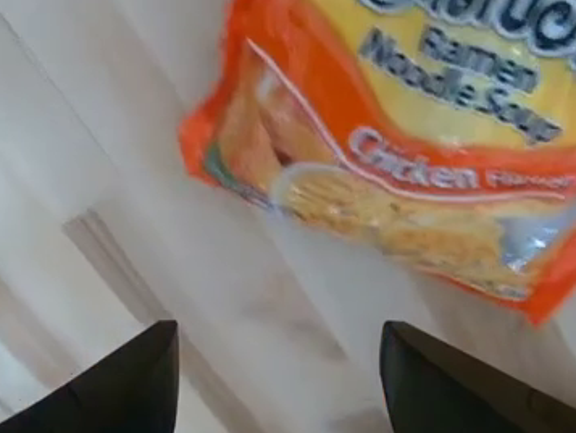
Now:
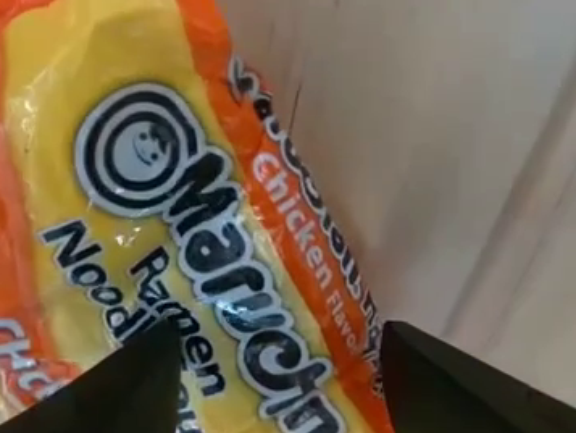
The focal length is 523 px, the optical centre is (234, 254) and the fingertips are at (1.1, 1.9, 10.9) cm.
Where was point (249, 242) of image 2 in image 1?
out of view
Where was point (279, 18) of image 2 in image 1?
out of view
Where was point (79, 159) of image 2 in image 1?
out of view
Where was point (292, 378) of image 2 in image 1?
out of view
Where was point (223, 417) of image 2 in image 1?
[549, 94]
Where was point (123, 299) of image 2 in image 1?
[426, 71]
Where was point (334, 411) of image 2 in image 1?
out of view
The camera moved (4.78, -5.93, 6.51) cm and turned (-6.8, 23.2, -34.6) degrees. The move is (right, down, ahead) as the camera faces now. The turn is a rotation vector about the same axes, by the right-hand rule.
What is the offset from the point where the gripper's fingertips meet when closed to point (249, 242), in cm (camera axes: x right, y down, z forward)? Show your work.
In image 1: out of view, so can't triangulate
Estimated depth ≈ 9.1 cm
Right of the camera = (x - centre x) × depth / focal length = (249 - 234) × 9.1 / 523 = 0.3 cm
Down from the camera = (y - centre y) × depth / focal length = (242 - 254) × 9.1 / 523 = -0.2 cm
Offset = (right, down, depth) - fingertips = (0.3, -0.2, 9.1) - (1.1, 1.9, 10.9) = (-0.8, -2.1, -1.8) cm
Is that point where the fingertips would close? no
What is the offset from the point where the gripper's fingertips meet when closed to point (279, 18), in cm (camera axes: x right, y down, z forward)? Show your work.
In image 1: out of view, so can't triangulate
Estimated depth ≈ 9.2 cm
Right of the camera = (x - centre x) × depth / focal length = (279 - 234) × 9.2 / 523 = 0.8 cm
Down from the camera = (y - centre y) × depth / focal length = (18 - 254) × 9.2 / 523 = -4.2 cm
Offset = (right, down, depth) - fingertips = (0.8, -4.2, 9.2) - (1.1, 1.9, 10.9) = (-0.3, -6.1, -1.7) cm
Is that point where the fingertips would close? no
